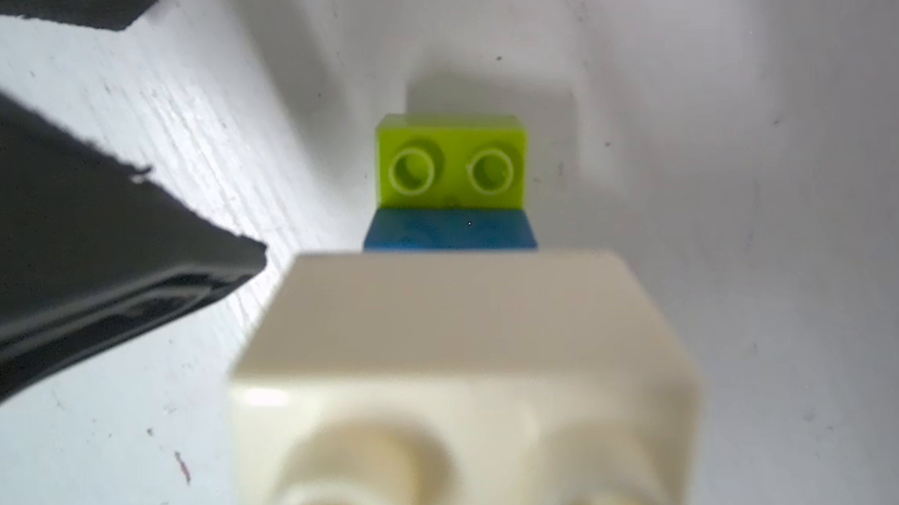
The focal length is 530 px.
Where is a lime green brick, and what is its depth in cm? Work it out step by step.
Position in the image: (447, 160)
Edges: (377, 161), (525, 162)
Span in pixels = sqrt((525 - 377)^2 + (162 - 161)^2) = 148 px
True span: about 3.2 cm
Distance = focal length * true span / span in pixels = 530 * 3.2 / 148 = 11.5 cm
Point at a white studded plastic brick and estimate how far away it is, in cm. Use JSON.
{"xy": [525, 470], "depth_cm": 4.6}
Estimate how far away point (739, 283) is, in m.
0.14
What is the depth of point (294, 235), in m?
0.14
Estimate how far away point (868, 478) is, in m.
0.15
